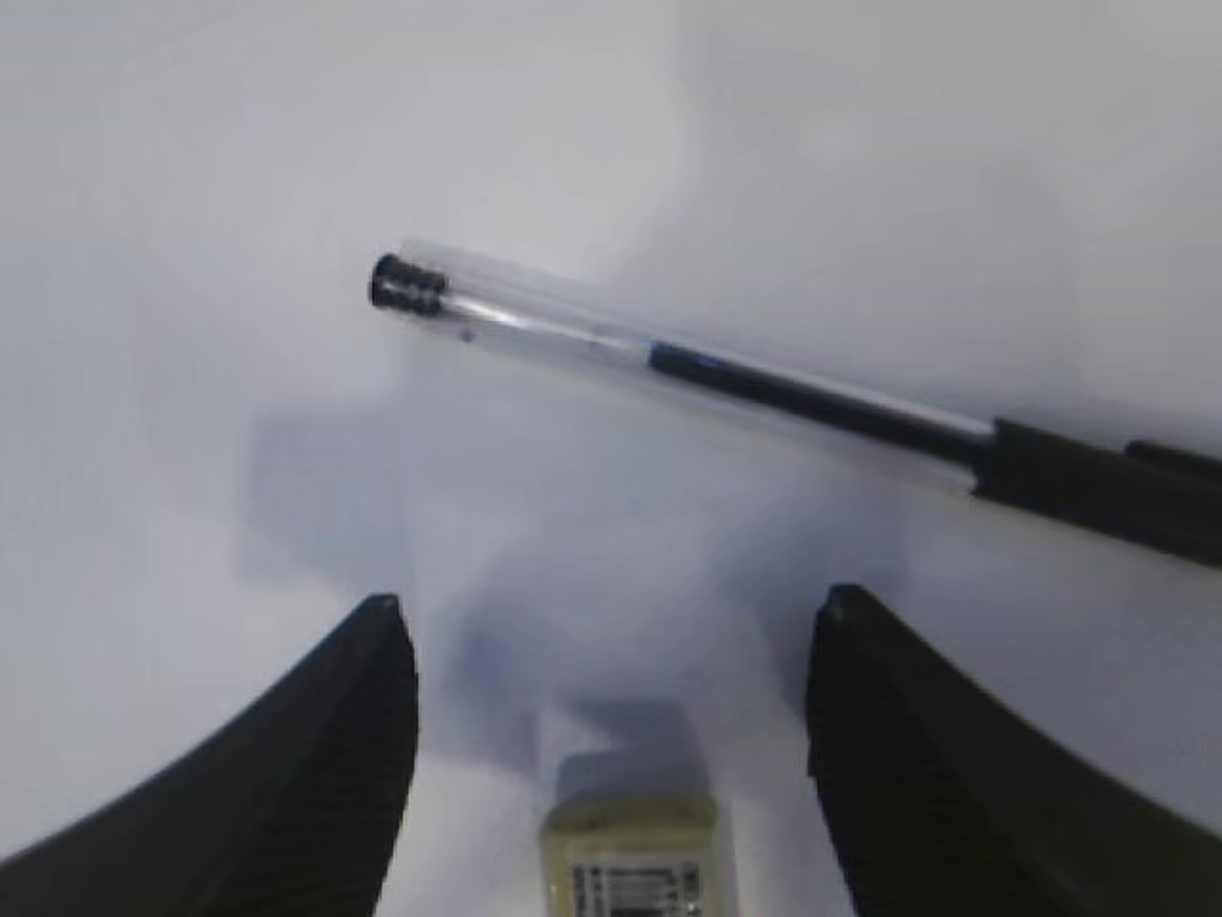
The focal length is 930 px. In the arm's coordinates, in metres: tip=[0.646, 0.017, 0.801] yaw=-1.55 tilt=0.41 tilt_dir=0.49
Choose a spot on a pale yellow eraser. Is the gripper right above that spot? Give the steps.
Pale yellow eraser: at (631, 849)
Spot straight below the gripper: (615, 604)
Gap right in the picture ≈ 0.003 m
Gap up in the picture ≈ -0.027 m
Picture right, in the arm's axes = (cos(yaw), sin(yaw)) = (cos(-1.55), sin(-1.55)) = (0.021, -1.000)
Picture up, in the arm's axes = (-sin(yaw), cos(yaw)) = (1.000, 0.021)
Move = gap right × picture right + gap up × picture up = 0.003 × (0.021, -1.000) + (-0.027) × (1.000, 0.021) = (-0.027, -0.004) m
Target = tip + move = (0.646, 0.017) + (-0.027, -0.004) = (0.619, 0.013) m
Distance to move = √((-0.027)² + (-0.004)²) = 0.027 m
Lined up (within 0.02 m)? 0.027 ≥ 0.02, so no
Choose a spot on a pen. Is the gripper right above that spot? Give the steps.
Pen: at (764, 392)
Spot straight below the gripper: (615, 604)
Gap right in the picture ≈ 0.020 m
Gap up in the picture ≈ 0.029 m
Picture right, in the arm's axes = (cos(yaw), sin(yaw)) = (cos(-1.55), sin(-1.55)) = (0.021, -1.000)
Picture up, in the arm's axes = (-sin(yaw), cos(yaw)) = (1.000, 0.021)
Move = gap right × picture right + gap up × picture up = 0.020 × (0.021, -1.000) + 0.029 × (1.000, 0.021) = (0.029, -0.019) m
Target = tip + move = (0.646, 0.017) + (0.029, -0.019) = (0.675, -0.002) m
Distance to move = √(0.029² + (-0.019)²) = 0.035 m
Lined up (within 0.02 m)? 0.035 ≥ 0.02, so no
